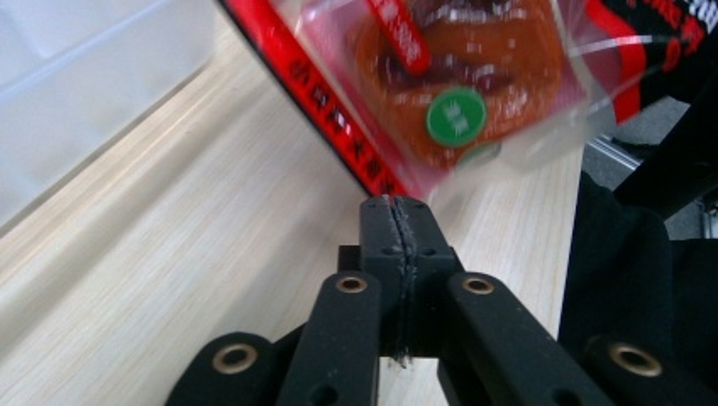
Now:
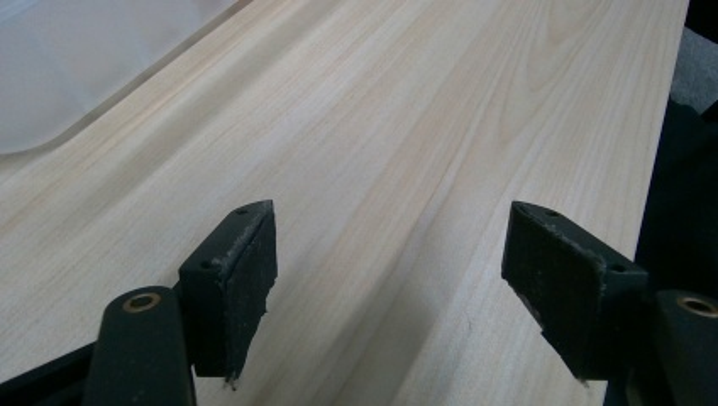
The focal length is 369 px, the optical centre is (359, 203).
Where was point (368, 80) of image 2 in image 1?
[218, 271]
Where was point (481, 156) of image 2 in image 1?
hidden
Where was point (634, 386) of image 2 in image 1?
on the gripper
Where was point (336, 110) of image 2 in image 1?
[171, 325]
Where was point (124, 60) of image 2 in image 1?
out of view
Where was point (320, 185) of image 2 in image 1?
out of view
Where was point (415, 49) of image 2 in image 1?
[282, 215]
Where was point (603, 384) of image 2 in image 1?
out of view
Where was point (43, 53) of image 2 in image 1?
out of view
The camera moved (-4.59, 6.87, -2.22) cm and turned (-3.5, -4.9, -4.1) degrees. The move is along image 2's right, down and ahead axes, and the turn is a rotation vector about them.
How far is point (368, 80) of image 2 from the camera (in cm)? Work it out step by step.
In image 1: (218, 271)
Lens distortion: small
With the camera's turn undone = (218, 271) rotated by (3.5, 4.9, 4.1) degrees = (251, 238)
Shift in y = 238 − 80 = 158 px
Pixels from centre = 238 − 203 = 35 px
Depth = (focal length × move down − pixels from centre × move ahead) ÷ shift = (369 × 6.87 − 35 × (-2.22)) ÷ 158 = (2535.03 − (-77.7)) ÷ 158 = 2612.73 ÷ 158 = 16.5 cm
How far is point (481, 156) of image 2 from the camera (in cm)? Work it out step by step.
In image 1: hidden, so can't triangulate
Estimated depth ≈ 16.0 cm
